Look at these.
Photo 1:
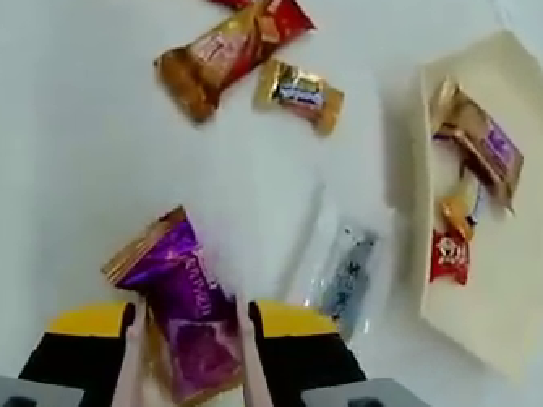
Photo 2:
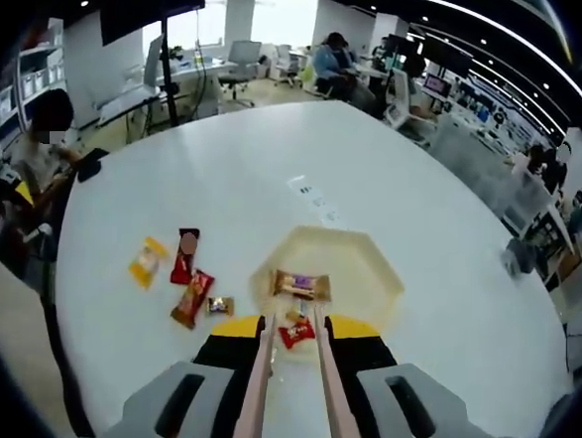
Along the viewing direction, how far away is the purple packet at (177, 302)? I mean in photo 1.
The camera is 4.7 in from the purple packet at (177, 302).
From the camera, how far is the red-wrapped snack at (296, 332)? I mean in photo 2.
9.2 in, roughly.
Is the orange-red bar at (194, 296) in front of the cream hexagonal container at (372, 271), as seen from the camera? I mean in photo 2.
yes
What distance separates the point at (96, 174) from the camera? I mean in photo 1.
Estimated at 5.4 in.
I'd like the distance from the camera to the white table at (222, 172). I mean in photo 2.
17.5 in.
